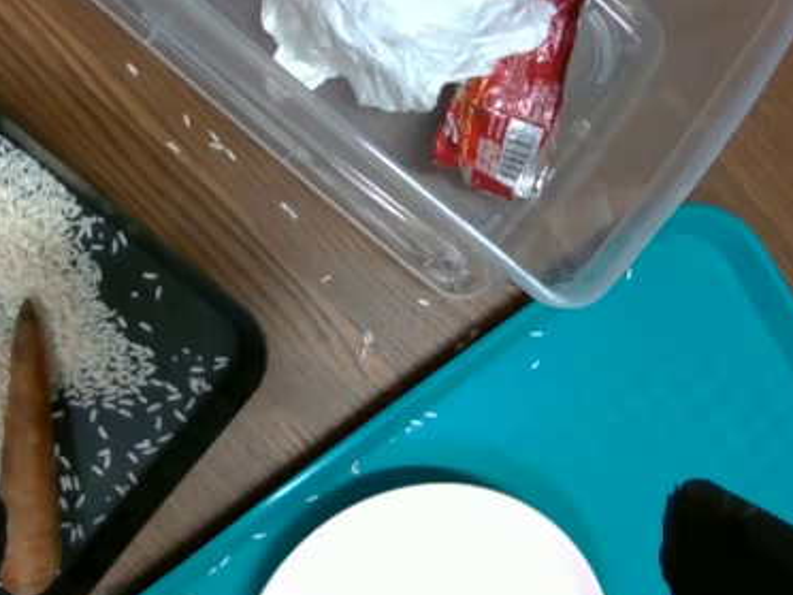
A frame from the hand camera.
Question: In this camera frame, is the white plate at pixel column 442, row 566 above or below where the gripper is pointing, i.e. should it move up or down?
Answer: Down.

Question: If the hand keeps moving straight where it points, how far until the fingertips are level with the white plate? Roughly is fine.
Answer: Around 17cm.

Question: How far left or right of the fingertips is the red wrapper? Roughly is fine.
Answer: Right by 8cm.

